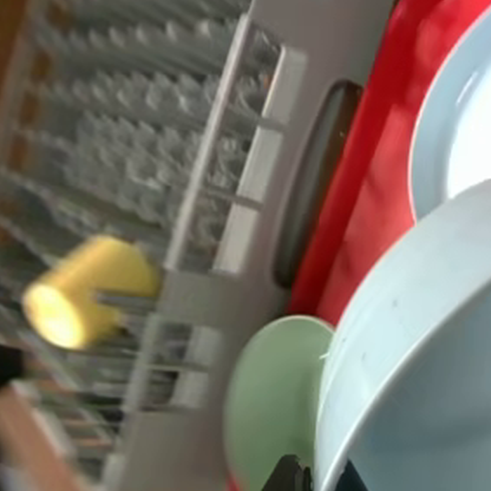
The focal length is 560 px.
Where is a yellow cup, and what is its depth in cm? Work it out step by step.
Location: (104, 266)
Edge pixels: (41, 333), (141, 253)
Size in pixels = √((141 − 41)² + (333 − 253)²) = 128 px
Real size ≈ 10.1 cm
Depth = focal length × real size / size in pixels = 560 × 10.1 / 128 = 44.2 cm
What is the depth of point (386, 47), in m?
0.363
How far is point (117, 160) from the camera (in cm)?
59.9
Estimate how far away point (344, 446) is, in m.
0.077
